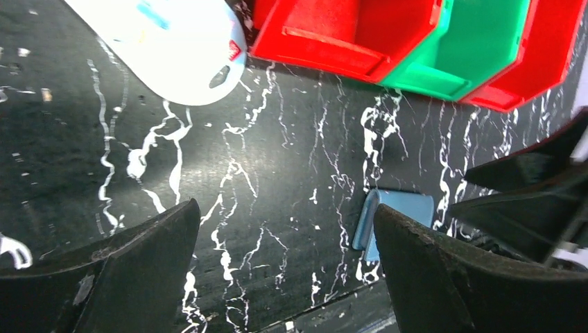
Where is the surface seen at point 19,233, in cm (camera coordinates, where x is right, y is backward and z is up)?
(-16.7, -18.4, -4.0)

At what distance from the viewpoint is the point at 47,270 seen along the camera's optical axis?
0.061 m

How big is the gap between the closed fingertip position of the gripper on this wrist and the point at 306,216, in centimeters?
15.1

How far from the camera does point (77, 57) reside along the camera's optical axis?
178mm

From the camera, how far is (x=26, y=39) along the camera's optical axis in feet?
0.541

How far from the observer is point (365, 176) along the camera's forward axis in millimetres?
325

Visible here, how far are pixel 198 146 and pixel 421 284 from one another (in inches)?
7.13

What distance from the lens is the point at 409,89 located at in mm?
273

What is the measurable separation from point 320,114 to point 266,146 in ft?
0.201

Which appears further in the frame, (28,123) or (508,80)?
(508,80)

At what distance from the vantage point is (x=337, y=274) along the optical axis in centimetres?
34.0

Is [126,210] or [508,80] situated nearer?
[126,210]

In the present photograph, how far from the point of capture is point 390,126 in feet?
1.071

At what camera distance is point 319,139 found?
0.283 m

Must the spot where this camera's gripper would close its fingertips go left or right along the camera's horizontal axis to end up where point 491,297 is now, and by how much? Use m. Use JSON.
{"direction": "right", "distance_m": 0.045}

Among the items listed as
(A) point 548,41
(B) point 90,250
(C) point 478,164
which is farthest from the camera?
(C) point 478,164

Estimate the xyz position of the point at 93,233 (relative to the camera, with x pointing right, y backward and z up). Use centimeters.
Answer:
(-13.4, -20.5, -4.4)

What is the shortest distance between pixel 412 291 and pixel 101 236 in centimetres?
20.3

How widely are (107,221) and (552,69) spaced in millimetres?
474

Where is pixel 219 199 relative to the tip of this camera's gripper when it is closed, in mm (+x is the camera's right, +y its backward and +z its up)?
(-54, -97, -7)

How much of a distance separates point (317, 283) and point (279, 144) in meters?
0.165

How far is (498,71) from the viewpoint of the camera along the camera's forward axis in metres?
0.276

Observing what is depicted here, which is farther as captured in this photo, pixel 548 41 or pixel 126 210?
pixel 548 41

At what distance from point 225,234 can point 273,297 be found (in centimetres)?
9.3

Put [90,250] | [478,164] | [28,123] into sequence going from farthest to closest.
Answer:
1. [478,164]
2. [28,123]
3. [90,250]

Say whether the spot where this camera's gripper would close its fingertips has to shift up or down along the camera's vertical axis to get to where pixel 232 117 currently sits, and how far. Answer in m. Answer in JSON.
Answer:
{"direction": "up", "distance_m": 0.058}

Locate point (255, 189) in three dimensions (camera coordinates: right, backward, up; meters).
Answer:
(-0.029, -0.261, -0.017)
